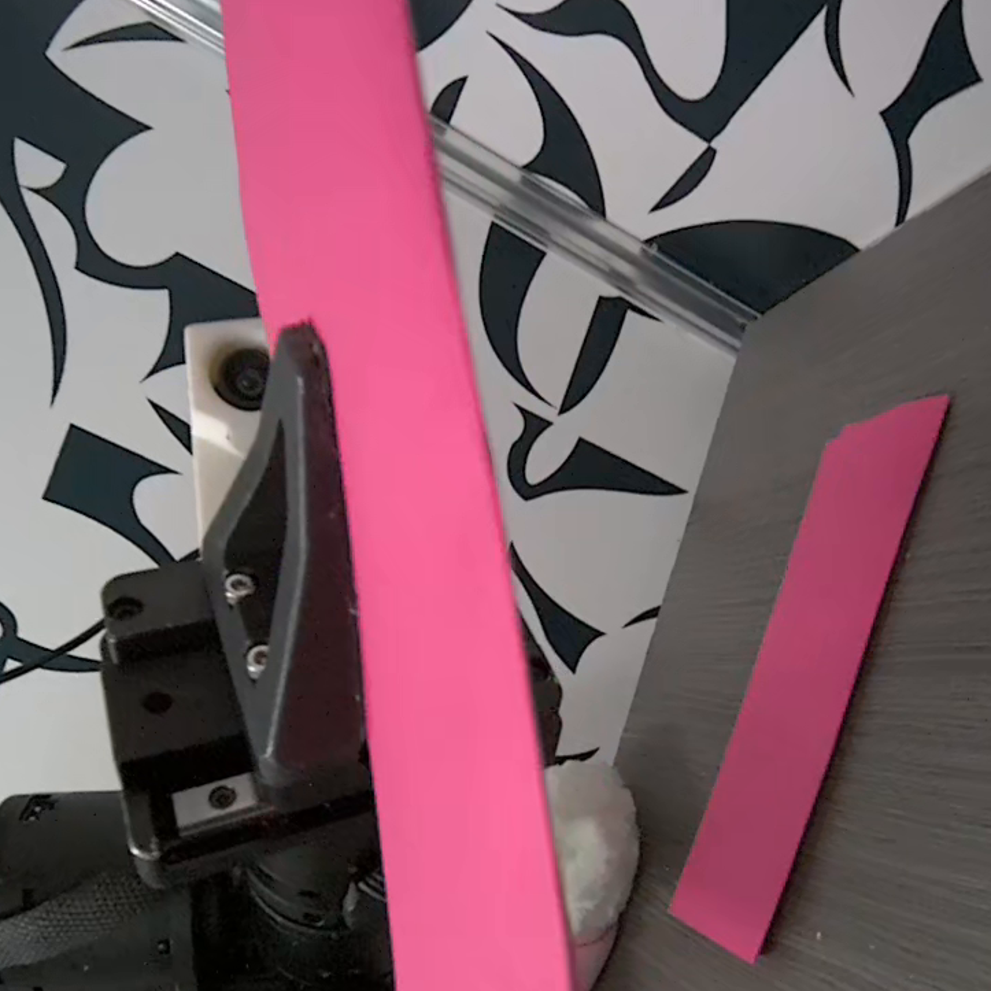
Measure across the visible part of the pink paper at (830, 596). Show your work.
Physical span ≈ 30.9 cm
Endpoints: (714, 941), (894, 408)
Span in the image = √((894 - 714)² + (941 - 408)²) = 563 px
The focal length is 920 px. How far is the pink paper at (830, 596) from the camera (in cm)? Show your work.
Depth = focal length · physical span / span in the image = 920 · 30.9 / 563 = 50.5 cm
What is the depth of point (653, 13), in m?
0.563
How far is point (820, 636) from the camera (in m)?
0.536
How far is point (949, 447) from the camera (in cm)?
49.1
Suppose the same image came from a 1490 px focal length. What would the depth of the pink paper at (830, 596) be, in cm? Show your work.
Depth = focal length · physical span / span in the image = 1490 · 30.9 / 563 = 81.8 cm
